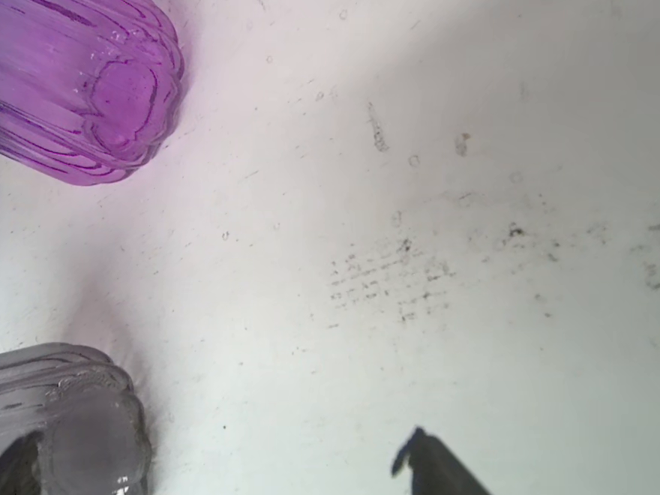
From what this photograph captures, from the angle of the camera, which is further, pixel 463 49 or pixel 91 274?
pixel 91 274

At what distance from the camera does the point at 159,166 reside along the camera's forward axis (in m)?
0.26

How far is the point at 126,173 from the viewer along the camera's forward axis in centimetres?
25.9

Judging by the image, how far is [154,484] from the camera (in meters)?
0.24

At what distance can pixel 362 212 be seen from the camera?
209 mm

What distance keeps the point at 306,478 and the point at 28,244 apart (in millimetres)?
225

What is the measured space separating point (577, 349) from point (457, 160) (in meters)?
0.07

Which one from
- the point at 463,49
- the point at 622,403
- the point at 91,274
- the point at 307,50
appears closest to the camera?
the point at 622,403

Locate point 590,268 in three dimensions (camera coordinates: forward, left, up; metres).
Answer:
(0.178, -0.077, -0.004)

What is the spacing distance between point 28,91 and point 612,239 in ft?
0.70

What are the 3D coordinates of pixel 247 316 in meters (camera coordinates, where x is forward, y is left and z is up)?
(0.228, 0.038, -0.028)

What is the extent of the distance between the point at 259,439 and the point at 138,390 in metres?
0.07

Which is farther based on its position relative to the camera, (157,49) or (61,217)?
(61,217)

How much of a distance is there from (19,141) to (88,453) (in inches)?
5.27

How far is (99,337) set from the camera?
26.7 cm

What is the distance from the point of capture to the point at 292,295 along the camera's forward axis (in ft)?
0.72

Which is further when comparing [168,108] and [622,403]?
[168,108]

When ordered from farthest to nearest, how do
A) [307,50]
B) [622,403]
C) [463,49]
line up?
[307,50]
[463,49]
[622,403]

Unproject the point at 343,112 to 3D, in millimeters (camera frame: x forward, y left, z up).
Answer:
(217, -5, 55)

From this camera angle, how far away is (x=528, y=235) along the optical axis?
0.608ft

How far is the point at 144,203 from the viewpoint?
0.859ft

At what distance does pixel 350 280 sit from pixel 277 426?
0.210ft

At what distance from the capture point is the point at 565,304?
0.18 metres
